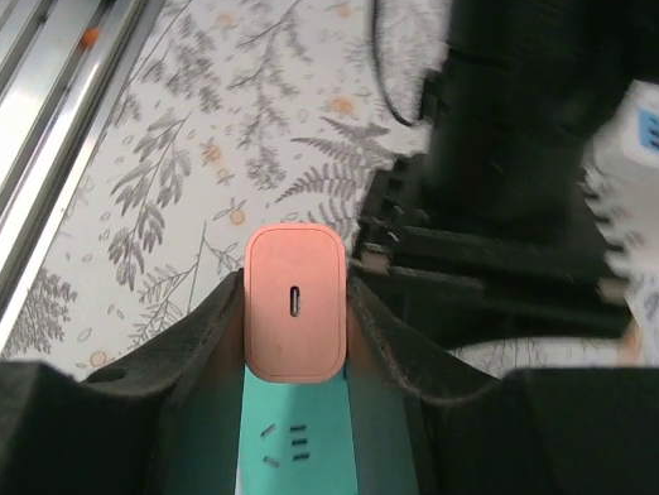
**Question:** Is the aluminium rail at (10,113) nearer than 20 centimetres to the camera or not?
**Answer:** No

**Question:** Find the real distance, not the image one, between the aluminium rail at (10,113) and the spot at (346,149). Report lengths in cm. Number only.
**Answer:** 20.0

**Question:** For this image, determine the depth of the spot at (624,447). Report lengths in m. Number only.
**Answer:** 0.033

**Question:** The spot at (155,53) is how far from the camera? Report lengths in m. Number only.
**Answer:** 0.299

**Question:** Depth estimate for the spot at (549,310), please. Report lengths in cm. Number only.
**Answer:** 17.8

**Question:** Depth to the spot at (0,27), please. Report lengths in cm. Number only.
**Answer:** 27.1

